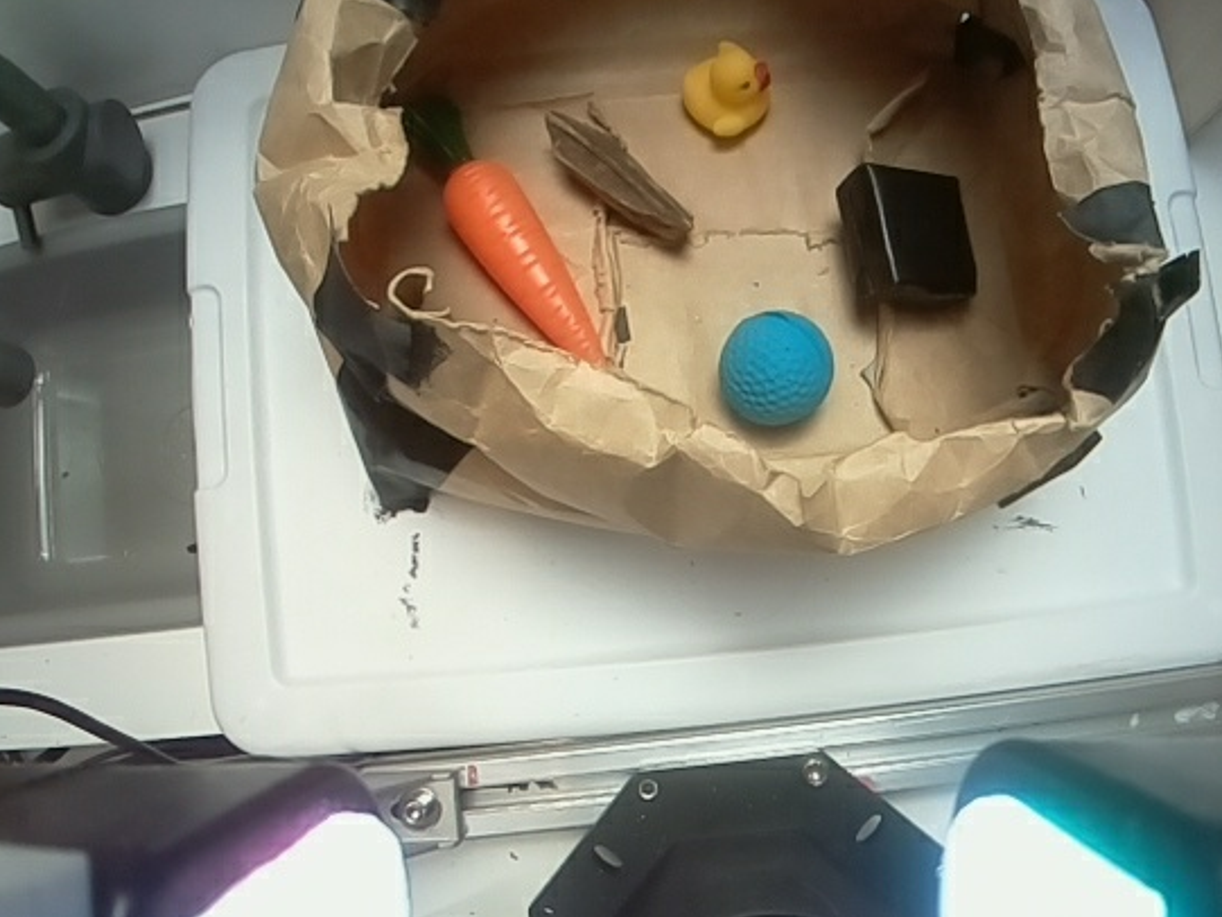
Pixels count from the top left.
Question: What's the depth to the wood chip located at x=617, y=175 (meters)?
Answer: 0.278 m

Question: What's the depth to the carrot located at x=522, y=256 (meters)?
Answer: 0.271 m

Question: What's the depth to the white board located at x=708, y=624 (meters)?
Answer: 0.282 m

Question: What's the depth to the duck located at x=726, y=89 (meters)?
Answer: 0.278 m

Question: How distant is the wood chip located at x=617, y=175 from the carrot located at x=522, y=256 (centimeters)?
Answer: 4.9 cm

